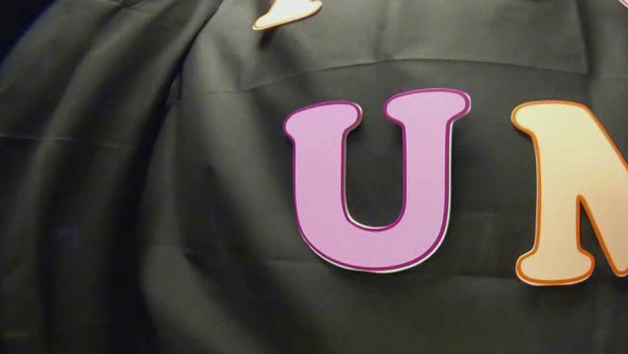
Checking: how far is the point at 543,246 from my camera right now? Answer in a sentence.
Seen from the camera, the point at 543,246 lies at a depth of 14.0 inches.

Checking: how far is the point at 625,156 from my camera right now? Answer in a sentence.
Seen from the camera, the point at 625,156 lies at a depth of 12.4 inches.

Checking: how far is the point at 167,147 from my camera right now? Answer in a sentence.
Seen from the camera, the point at 167,147 lies at a depth of 30.2 inches.

Checking: how far is the point at 505,253 from my camera right now? Answer in a sentence.
Seen from the camera, the point at 505,253 lies at a depth of 15.0 inches.

Checking: how far is the point at 411,5 from my camera right now? Answer in a sentence.
Seen from the camera, the point at 411,5 lies at a depth of 21.8 inches.

Checking: how far is the point at 163,176 from my camera right now? Answer in a sentence.
Seen from the camera, the point at 163,176 lies at a depth of 29.4 inches.

For the log: distance between the point at 167,147 and the point at 625,156? Answer in a sentence.
In the real scene, the point at 167,147 and the point at 625,156 are separated by 34.9 inches, point to point.

